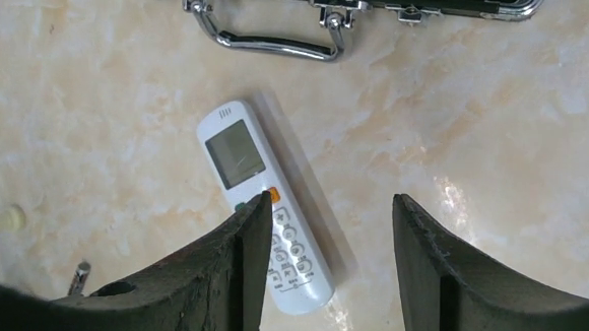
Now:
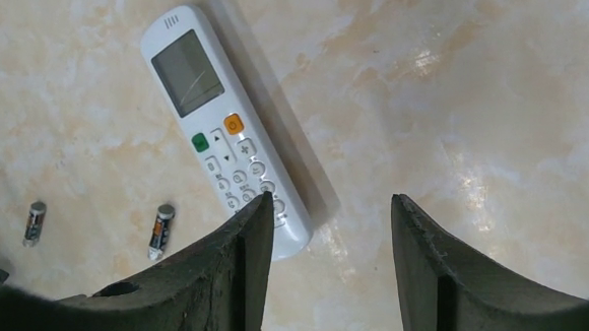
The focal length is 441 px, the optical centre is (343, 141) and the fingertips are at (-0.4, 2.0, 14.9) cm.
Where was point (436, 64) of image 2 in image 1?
[436, 150]
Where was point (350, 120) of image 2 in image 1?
[367, 193]
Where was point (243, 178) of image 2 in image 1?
[277, 240]
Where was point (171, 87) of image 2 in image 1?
[219, 164]
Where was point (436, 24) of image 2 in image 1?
[435, 119]
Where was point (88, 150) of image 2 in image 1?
[137, 216]
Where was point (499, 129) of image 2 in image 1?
[487, 201]
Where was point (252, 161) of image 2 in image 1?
[285, 227]
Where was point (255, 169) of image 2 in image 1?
[287, 234]
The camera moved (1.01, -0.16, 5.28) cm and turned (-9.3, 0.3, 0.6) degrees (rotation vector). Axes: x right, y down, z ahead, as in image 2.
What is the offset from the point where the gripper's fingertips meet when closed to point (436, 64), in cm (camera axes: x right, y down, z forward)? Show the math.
In image 1: (436, 150)
Lens distortion: small
With the camera's turn undone = (436, 150) rotated by (9.3, -0.3, -0.6) degrees = (434, 77)
Disparity in y = 77 - 64 = 13 px
Pixels from centre = 77 - 141 = -64 px
Depth = (focal length × move down - pixels from centre × move ahead) / disparity = (441 × (-0.16) - (-64) × 5.28) / 13 = (-70.56 - (-337.92)) / 13 = 267.36 / 13 = 20.6 cm
Right of the camera = (x - centre x) × depth / focal length = (436 - 343) × 20.6 / 441 = 4.3 cm
Down from the camera = (y - centre y) × depth / focal length = (64 - 141) × 20.6 / 441 = -3.6 cm
Offset = (right, down, depth) - fingertips = (4.3, -3.6, 20.6) - (-0.4, 2.0, 14.9) = (4.7, -5.6, 5.7) cm
Would closing now pinch that exact spot? no
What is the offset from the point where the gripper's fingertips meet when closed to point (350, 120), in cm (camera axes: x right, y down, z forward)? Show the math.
In image 1: (367, 193)
Lens distortion: small
With the camera's turn undone = (367, 193) rotated by (9.3, -0.3, -0.6) degrees = (365, 121)
Disparity in x = 365 - 350 = 15 px
Pixels from centre = 365 - 343 = 22 px
Depth = (focal length × move right - pixels from centre × move ahead) / disparity = (441 × 1.01 - 22 × 5.28) / 15 = (445.41 - 116.16) / 15 = 329.25 / 15 = 21.9 cm
Right of the camera = (x - centre x) × depth / focal length = (350 - 343) × 21.9 / 441 = 0.3 cm
Down from the camera = (y - centre y) × depth / focal length = (120 - 141) × 21.9 / 441 = -1.0 cm
Offset = (right, down, depth) - fingertips = (0.3, -1.0, 21.9) - (-0.4, 2.0, 14.9) = (0.7, -3.0, 7.0) cm
Would closing now pinch that exact spot? no
